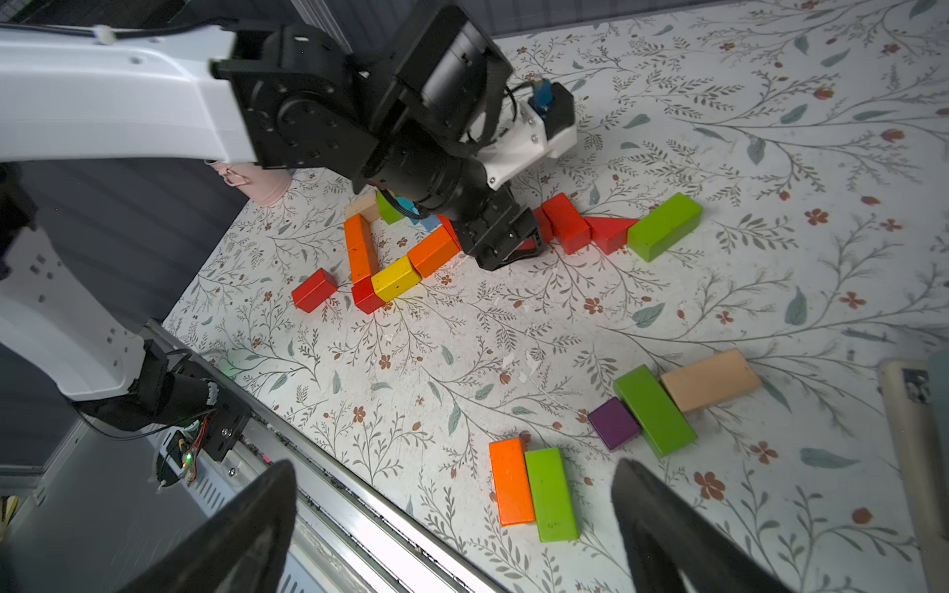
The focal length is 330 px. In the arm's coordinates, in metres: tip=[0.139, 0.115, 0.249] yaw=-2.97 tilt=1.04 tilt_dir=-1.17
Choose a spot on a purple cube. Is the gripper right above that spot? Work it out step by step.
Purple cube: at (611, 418)
Where the gripper would land: (558, 495)
Error right in the picture ≈ 0.050 m
Error up in the picture ≈ 0.051 m
Picture right, in the arm's axes = (cos(yaw), sin(yaw)) = (cos(-2.97), sin(-2.97)) = (-0.985, -0.171)
Picture up, in the arm's axes = (-sin(yaw), cos(yaw)) = (0.171, -0.985)
Move = error right × picture right + error up × picture up = 0.050 × (-0.985, -0.171) + 0.051 × (0.171, -0.985) = (-0.041, -0.059) m
New position = tip + move = (0.139, 0.115) + (-0.041, -0.059) = (0.098, 0.056) m
Length of the move = √((-0.041)² + (-0.059)²) = 0.072 m
Lined up (within 0.02 m)? 0.072 ≥ 0.02, so no
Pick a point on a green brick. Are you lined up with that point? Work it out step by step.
Green brick: at (545, 464)
Where the gripper would land: (558, 495)
Error right in the picture ≈ -0.007 m
Error up in the picture ≈ 0.022 m
Picture right, in the arm's axes = (cos(yaw), sin(yaw)) = (cos(-2.97), sin(-2.97)) = (-0.985, -0.171)
Picture up, in the arm's axes = (-sin(yaw), cos(yaw)) = (0.171, -0.985)
Move = error right × picture right + error up × picture up = -0.007 × (-0.985, -0.171) + 0.022 × (0.171, -0.985) = (0.011, -0.020) m
New position = tip + move = (0.139, 0.115) + (0.011, -0.020) = (0.150, 0.095) m
Length of the move = √(0.011² + (-0.020)²) = 0.023 m
Lined up (within 0.02 m)? 0.023 ≥ 0.02, so no
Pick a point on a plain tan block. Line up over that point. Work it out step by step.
Plain tan block: at (716, 379)
Where the gripper would land: (558, 495)
Error right in the picture ≈ 0.131 m
Error up in the picture ≈ 0.073 m
Picture right, in the arm's axes = (cos(yaw), sin(yaw)) = (cos(-2.97), sin(-2.97)) = (-0.985, -0.171)
Picture up, in the arm's axes = (-sin(yaw), cos(yaw)) = (0.171, -0.985)
Move = error right × picture right + error up × picture up = 0.131 × (-0.985, -0.171) + 0.073 × (0.171, -0.985) = (-0.117, -0.094) m
New position = tip + move = (0.139, 0.115) + (-0.117, -0.094) = (0.022, 0.021) m
Length of the move = √((-0.117)² + (-0.094)²) = 0.150 m
Already lined up (within 0.02 m)? 0.150 ≥ 0.02, so no
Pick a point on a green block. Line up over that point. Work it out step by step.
Green block: at (667, 431)
Where the gripper would land: (558, 495)
Error right in the picture ≈ 0.088 m
Error up in the picture ≈ 0.041 m
Picture right, in the arm's axes = (cos(yaw), sin(yaw)) = (cos(-2.97), sin(-2.97)) = (-0.985, -0.171)
Picture up, in the arm's axes = (-sin(yaw), cos(yaw)) = (0.171, -0.985)
Move = error right × picture right + error up × picture up = 0.088 × (-0.985, -0.171) + 0.041 × (0.171, -0.985) = (-0.080, -0.055) m
New position = tip + move = (0.139, 0.115) + (-0.080, -0.055) = (0.059, 0.060) m
Length of the move = √((-0.080)² + (-0.055)²) = 0.097 m
Already lined up (within 0.02 m)? 0.097 ≥ 0.02, so no
